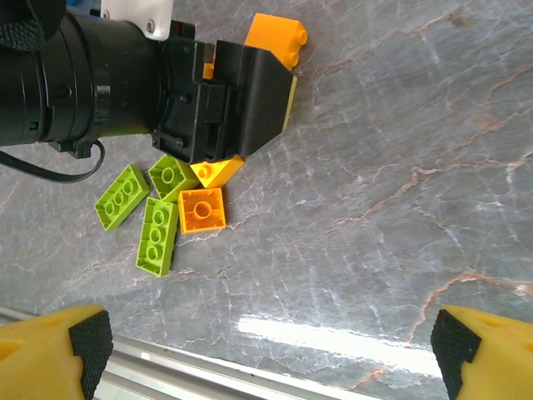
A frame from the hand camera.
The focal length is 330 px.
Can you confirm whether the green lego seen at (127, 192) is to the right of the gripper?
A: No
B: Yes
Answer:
A
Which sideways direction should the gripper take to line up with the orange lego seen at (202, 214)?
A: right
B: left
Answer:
B
